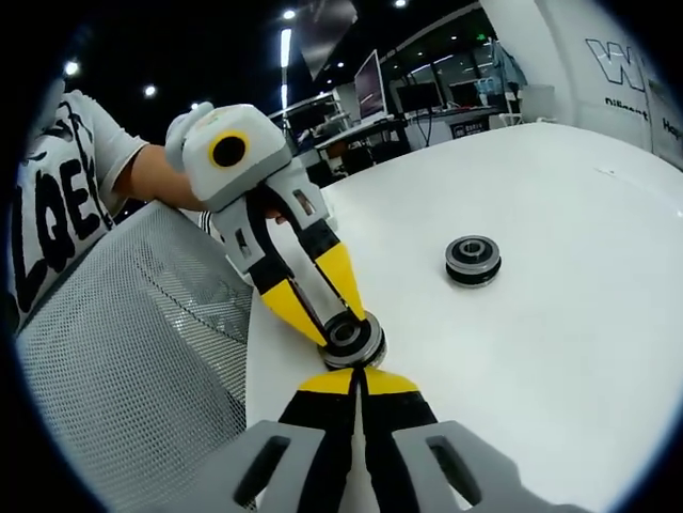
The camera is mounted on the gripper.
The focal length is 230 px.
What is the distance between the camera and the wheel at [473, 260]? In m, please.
0.140 m
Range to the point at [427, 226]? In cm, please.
23.2 cm
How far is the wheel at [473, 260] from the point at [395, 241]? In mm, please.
101 mm
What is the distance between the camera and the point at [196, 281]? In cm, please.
20.3 cm
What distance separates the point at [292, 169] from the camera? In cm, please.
16.0 cm
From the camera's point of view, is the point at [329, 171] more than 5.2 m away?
no
